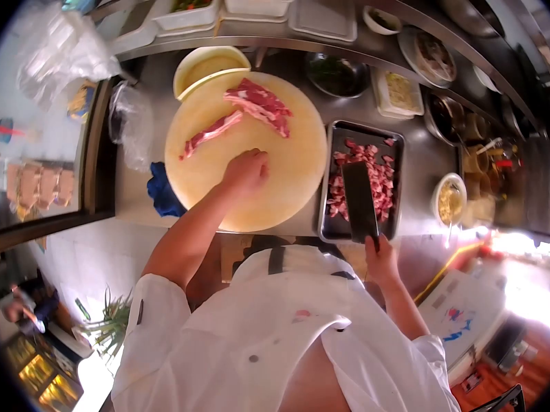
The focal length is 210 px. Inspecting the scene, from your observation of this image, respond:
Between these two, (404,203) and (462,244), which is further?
(462,244)

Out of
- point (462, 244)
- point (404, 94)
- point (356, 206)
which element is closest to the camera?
point (356, 206)

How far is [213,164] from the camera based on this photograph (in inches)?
21.81

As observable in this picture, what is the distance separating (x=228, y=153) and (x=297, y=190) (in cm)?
21.3

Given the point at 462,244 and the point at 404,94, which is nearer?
the point at 404,94

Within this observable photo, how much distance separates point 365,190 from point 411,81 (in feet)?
1.784

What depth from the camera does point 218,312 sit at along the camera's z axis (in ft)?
0.935

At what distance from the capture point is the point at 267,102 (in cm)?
52.2

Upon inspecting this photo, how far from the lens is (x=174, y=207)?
2.032 ft

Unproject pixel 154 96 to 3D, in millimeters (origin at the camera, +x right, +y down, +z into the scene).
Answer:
(-534, -469, 718)

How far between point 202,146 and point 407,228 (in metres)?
0.741

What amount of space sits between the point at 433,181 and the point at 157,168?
3.458ft

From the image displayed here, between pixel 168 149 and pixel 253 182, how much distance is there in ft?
0.956

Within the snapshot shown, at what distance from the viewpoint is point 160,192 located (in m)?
0.588

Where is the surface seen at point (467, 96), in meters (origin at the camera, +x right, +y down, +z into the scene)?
(0.746, -0.419, 0.474)

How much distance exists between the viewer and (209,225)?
0.398 m

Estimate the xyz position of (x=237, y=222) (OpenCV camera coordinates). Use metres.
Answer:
(-0.105, 0.048, 0.588)

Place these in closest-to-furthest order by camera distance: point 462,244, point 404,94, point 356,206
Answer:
1. point 356,206
2. point 404,94
3. point 462,244

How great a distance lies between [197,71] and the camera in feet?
1.878

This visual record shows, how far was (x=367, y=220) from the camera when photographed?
1.532 feet

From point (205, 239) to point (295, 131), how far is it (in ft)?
1.219

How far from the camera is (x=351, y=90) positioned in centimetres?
58.1
